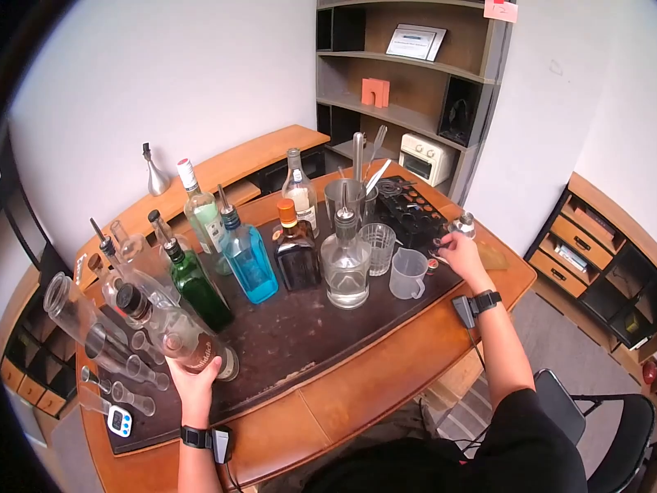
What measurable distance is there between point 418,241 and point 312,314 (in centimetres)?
31.5

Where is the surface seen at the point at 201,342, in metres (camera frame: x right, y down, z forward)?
(-0.192, 0.136, 0.319)

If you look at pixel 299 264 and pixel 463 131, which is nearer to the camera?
pixel 299 264

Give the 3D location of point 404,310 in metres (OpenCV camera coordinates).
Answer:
(0.159, 0.137, 0.505)

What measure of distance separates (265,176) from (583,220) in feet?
5.902

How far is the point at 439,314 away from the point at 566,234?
44.49 inches

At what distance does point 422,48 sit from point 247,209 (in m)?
1.250

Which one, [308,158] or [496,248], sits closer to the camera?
[496,248]

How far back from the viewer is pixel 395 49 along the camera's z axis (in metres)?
1.136

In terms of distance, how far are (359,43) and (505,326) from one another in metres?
1.874

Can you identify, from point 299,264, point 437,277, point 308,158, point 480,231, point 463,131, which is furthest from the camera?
point 308,158

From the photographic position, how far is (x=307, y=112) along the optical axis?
1734 millimetres

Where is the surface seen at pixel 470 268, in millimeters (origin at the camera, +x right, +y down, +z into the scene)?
(279, 43, 443)

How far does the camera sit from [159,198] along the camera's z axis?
113.9 centimetres

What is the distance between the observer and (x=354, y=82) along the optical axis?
1.483m

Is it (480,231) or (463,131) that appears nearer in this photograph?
(480,231)

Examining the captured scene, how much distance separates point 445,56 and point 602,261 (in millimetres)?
1456

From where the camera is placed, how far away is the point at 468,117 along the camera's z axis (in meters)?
0.943

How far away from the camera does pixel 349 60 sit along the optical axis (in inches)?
55.59

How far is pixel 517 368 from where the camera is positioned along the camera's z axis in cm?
31.9

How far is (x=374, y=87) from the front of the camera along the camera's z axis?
1.324 meters

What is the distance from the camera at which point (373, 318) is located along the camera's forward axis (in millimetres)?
501

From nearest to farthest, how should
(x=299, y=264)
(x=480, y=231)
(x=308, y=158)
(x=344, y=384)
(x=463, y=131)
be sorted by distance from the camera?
(x=344, y=384)
(x=299, y=264)
(x=480, y=231)
(x=463, y=131)
(x=308, y=158)
